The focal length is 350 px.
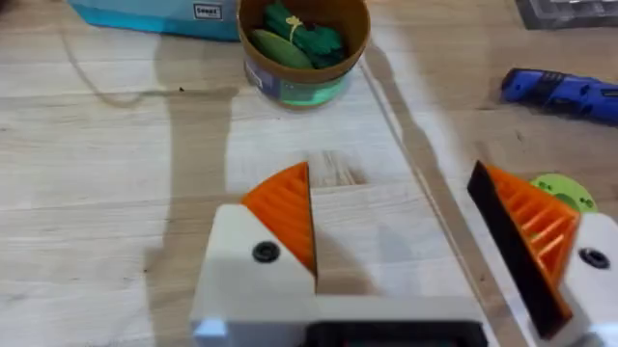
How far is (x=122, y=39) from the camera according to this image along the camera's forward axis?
0.349m

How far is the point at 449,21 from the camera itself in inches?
15.71

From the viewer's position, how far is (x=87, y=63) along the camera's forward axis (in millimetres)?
346

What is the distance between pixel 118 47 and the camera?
349 millimetres

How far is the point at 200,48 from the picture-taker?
0.362 m

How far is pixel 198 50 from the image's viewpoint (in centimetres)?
36.1

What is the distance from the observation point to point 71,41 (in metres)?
0.345

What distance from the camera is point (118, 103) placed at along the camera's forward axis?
345 mm
